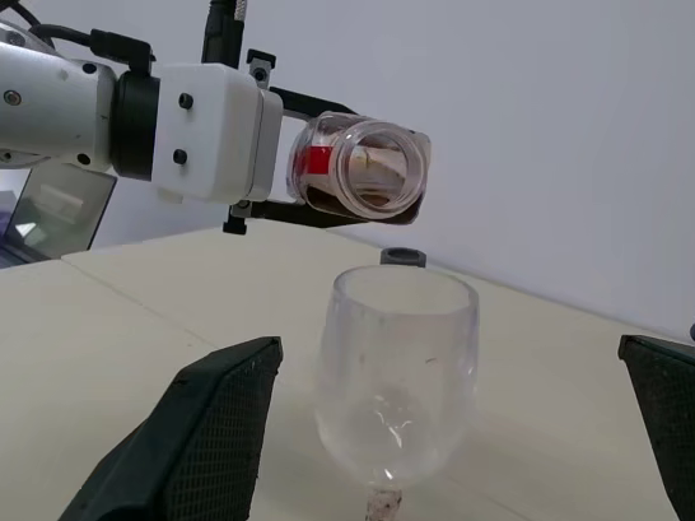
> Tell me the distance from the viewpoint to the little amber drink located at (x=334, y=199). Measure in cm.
The range from the camera to the little amber drink located at (x=334, y=199) is 20.9 cm.
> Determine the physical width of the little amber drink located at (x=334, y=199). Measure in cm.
A gripper closing on the little amber drink located at (x=334, y=199) needs an opening of about 4.1 cm.
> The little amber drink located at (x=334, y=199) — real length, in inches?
At its longest, the little amber drink located at (x=334, y=199) measures roughly 2.3 in.
